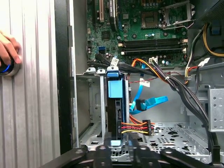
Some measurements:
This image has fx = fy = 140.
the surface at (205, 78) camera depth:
25.6 cm.
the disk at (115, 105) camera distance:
21.6 cm.
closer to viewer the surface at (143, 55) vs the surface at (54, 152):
The surface at (143, 55).
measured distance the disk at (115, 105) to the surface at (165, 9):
27.2 cm.
